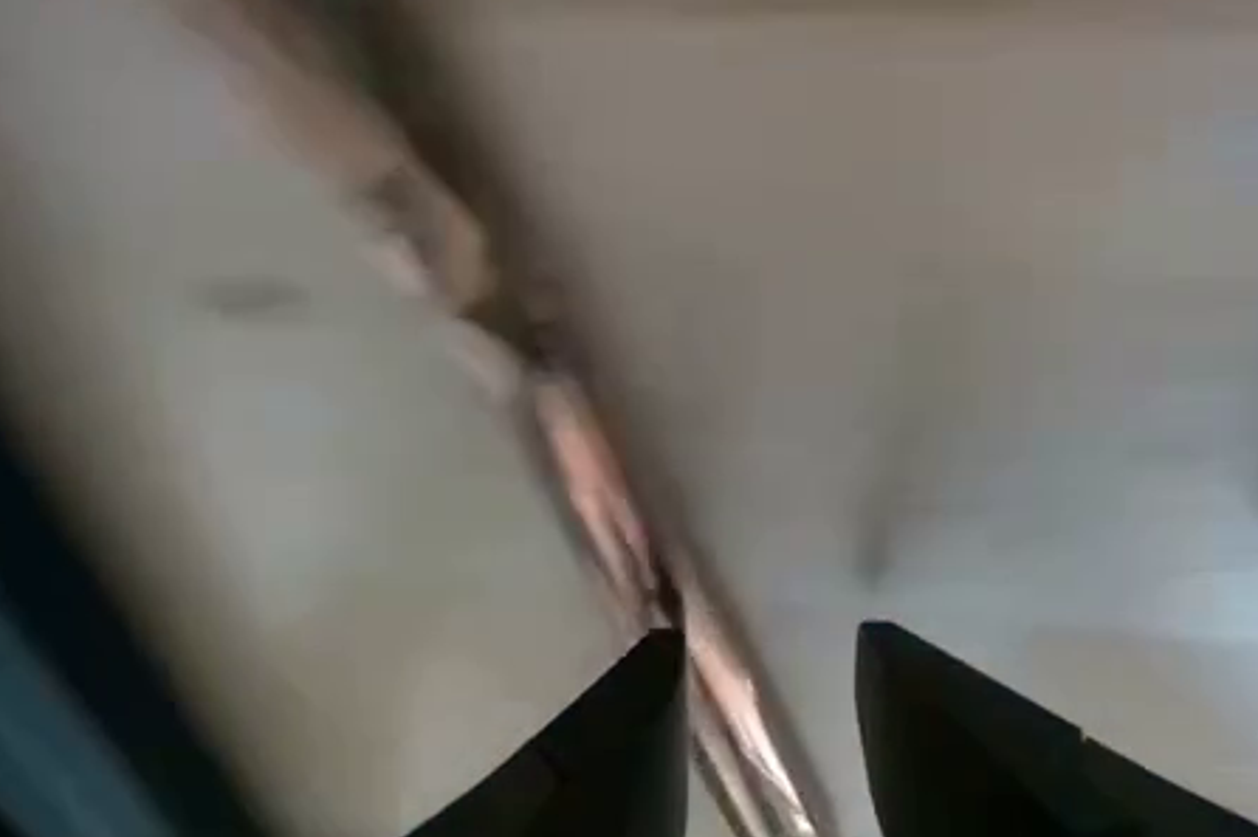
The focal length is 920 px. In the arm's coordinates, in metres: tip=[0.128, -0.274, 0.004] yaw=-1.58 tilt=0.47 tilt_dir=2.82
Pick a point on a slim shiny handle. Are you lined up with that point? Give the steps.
Slim shiny handle: at (619, 531)
Going straight down, the gripper lands at: (769, 605)
Error right in the image ~ -0.019 m
Error up in the image ~ 0.010 m
Image right, in the arm's axes = (cos(yaw), sin(yaw)) = (cos(-1.58), sin(-1.58)) = (-0.009, -1.000)
Image up, in the arm's axes = (-sin(yaw), cos(yaw)) = (1.000, -0.009)
Move = error right * image right + error up * image up = -0.019 * (-0.009, -1.000) + 0.010 * (1.000, -0.009) = (0.010, 0.019) m
Target = tip + move = (0.128, -0.274) + (0.010, 0.019) = (0.138, -0.255) m
Distance to move = sqrt(0.010**2 + 0.019**2) = 0.021 m
Lined up (within 0.02 m)? 0.021 >= 0.02, so no
